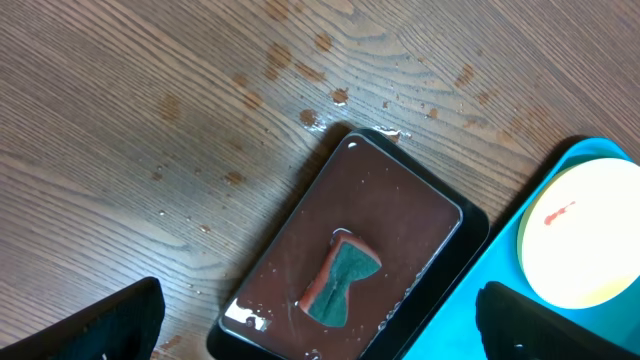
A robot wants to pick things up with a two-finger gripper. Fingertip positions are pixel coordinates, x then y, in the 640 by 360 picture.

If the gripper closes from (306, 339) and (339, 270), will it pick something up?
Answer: No

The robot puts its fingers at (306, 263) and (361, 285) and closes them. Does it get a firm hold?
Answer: Yes

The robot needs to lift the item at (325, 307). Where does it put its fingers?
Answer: [[311, 264], [358, 285]]

